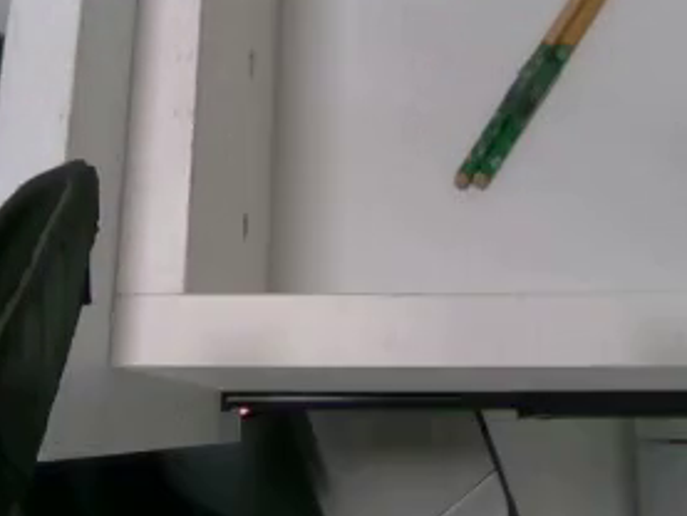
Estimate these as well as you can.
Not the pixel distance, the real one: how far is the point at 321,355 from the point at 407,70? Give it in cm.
Roughly 18.3 cm

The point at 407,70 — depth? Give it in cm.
Roughly 35.0 cm

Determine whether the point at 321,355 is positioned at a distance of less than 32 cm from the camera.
Yes

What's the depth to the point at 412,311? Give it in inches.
Roughly 8.1 in

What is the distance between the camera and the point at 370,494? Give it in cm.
Roughly 45.2 cm

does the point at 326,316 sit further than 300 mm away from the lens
No

